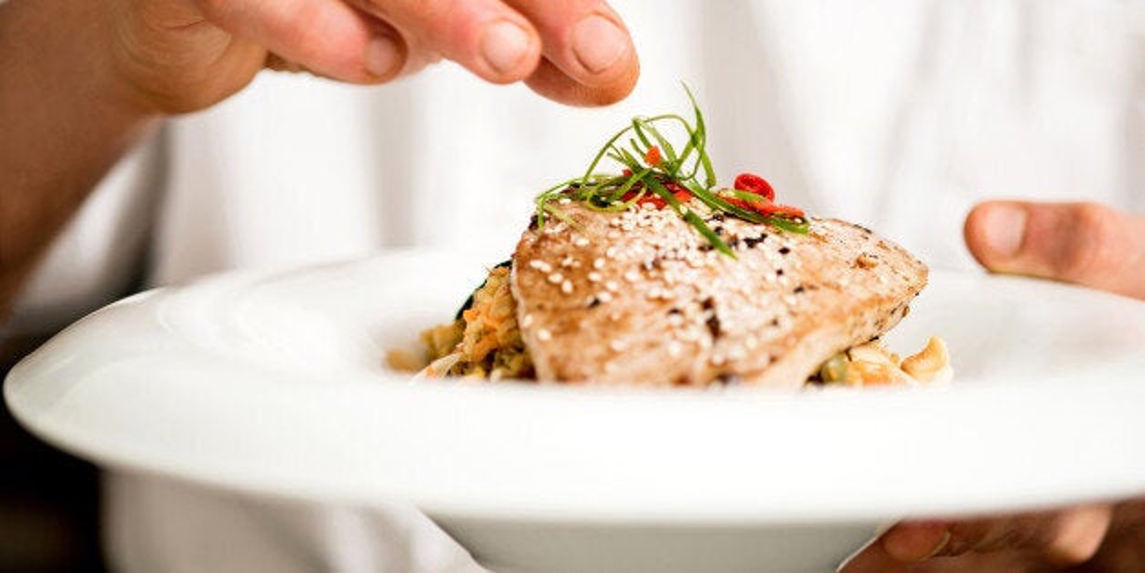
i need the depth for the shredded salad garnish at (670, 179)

Around 16.9 in

